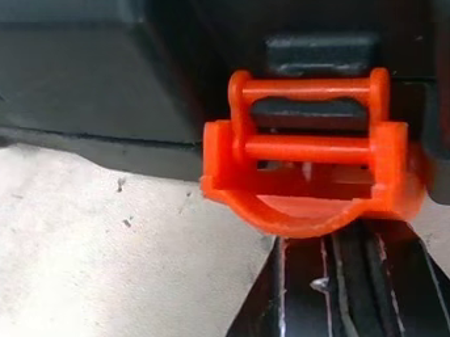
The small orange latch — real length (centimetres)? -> 3.2 centimeters
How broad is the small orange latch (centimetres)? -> 2.1 centimeters
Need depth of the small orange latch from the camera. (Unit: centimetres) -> 7.4 centimeters
